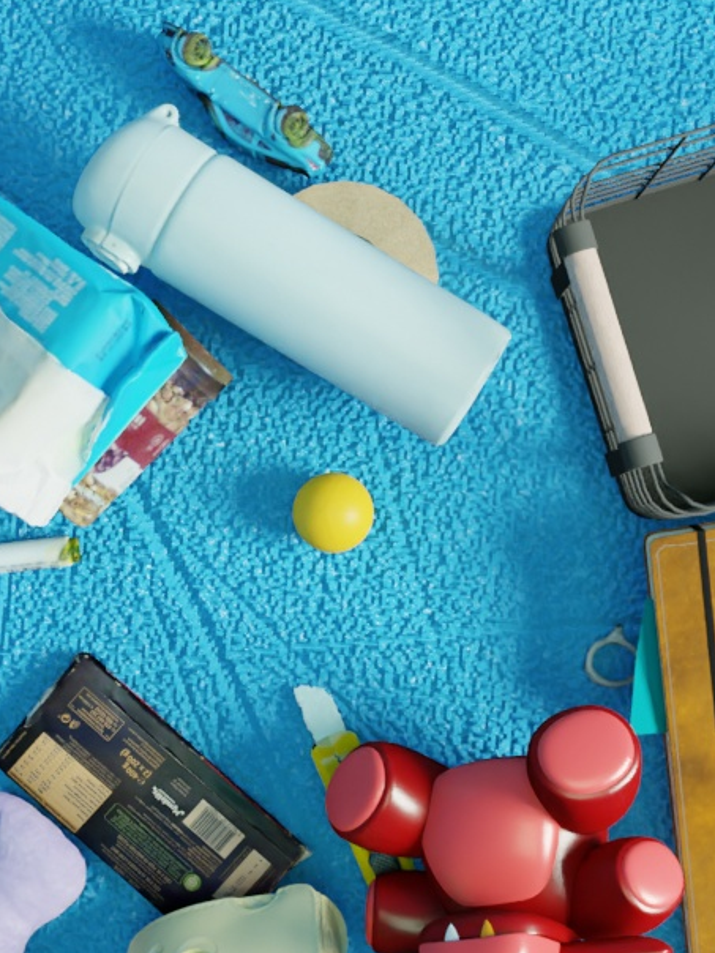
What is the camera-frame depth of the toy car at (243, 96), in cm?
71.4
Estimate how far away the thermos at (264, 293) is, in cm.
67.6
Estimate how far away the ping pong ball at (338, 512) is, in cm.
71.9
